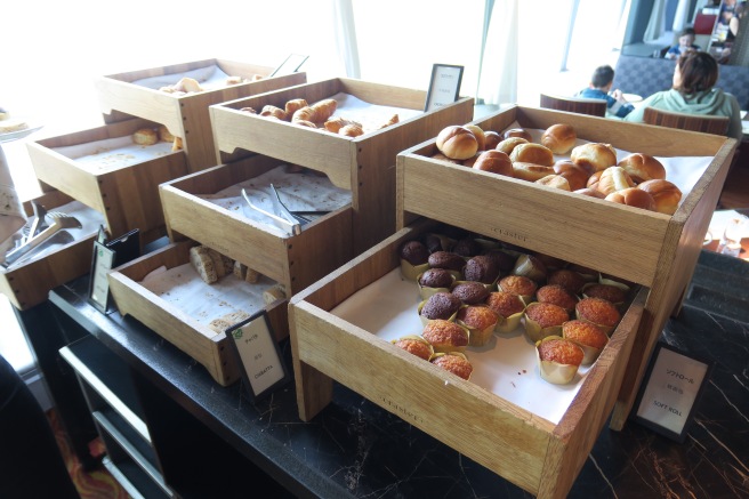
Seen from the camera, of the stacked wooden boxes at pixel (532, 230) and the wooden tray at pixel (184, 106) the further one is the wooden tray.
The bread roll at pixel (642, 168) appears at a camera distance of 99 cm.
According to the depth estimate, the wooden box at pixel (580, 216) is 86 cm from the camera.
